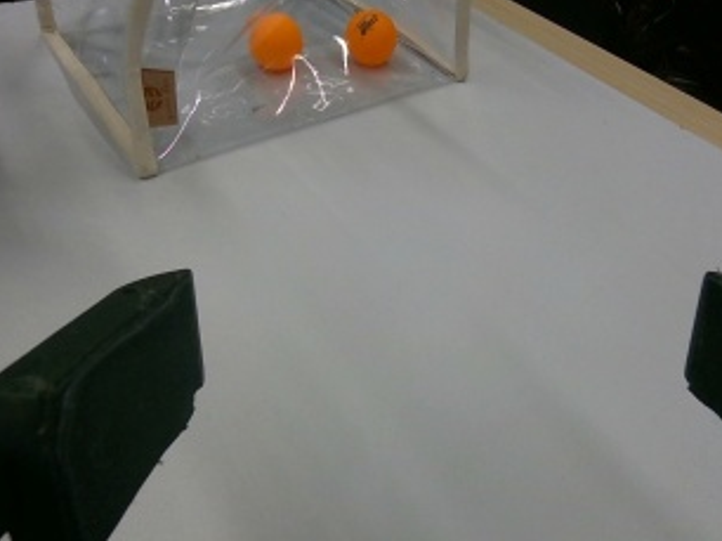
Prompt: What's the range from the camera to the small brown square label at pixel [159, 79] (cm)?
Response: 27.9

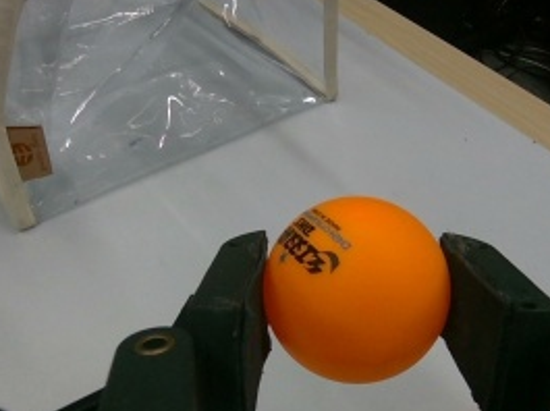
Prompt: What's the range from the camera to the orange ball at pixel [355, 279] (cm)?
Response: 7.7

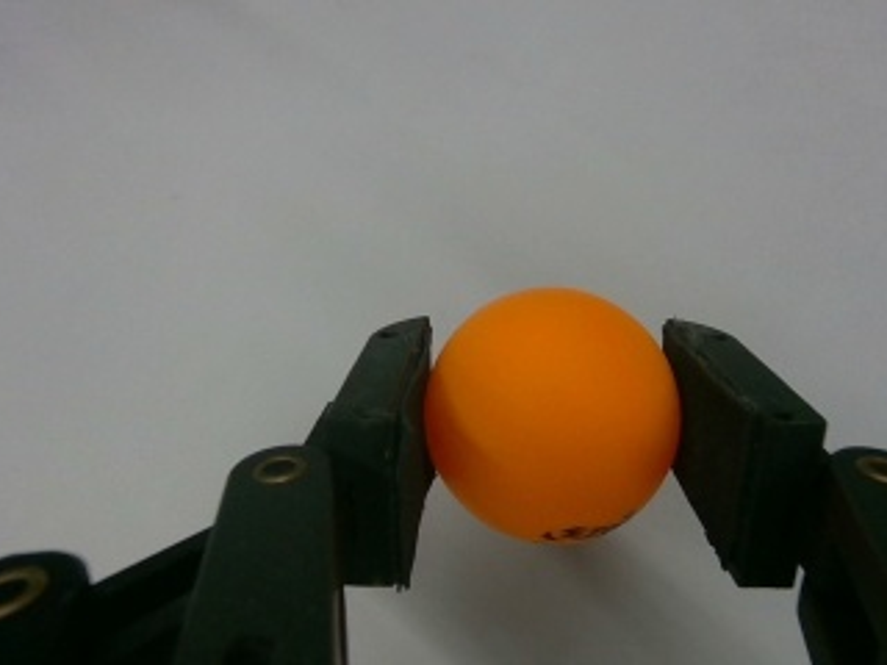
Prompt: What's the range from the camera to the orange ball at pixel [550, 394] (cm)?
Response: 7.5

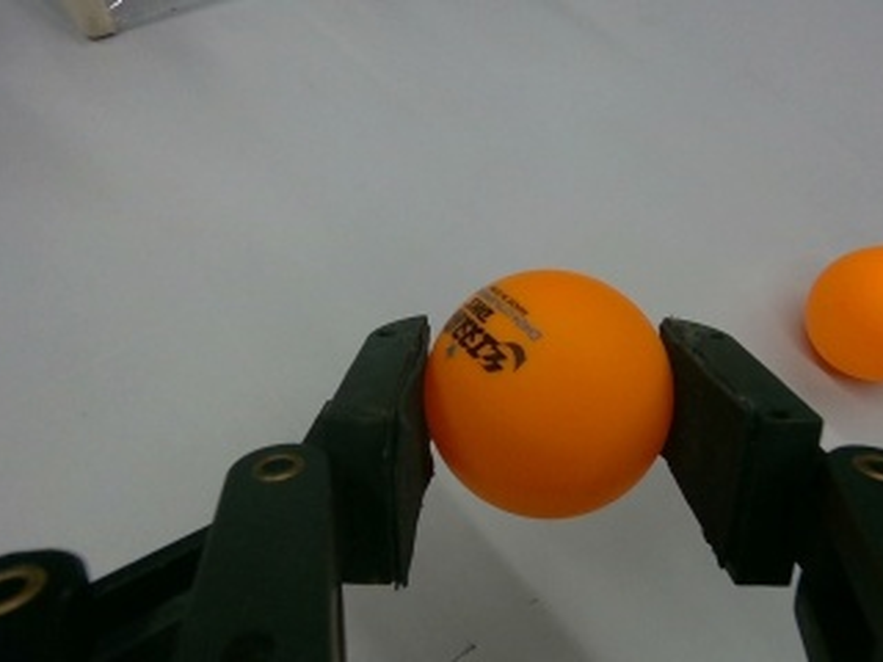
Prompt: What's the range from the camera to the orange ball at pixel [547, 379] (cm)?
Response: 6.7

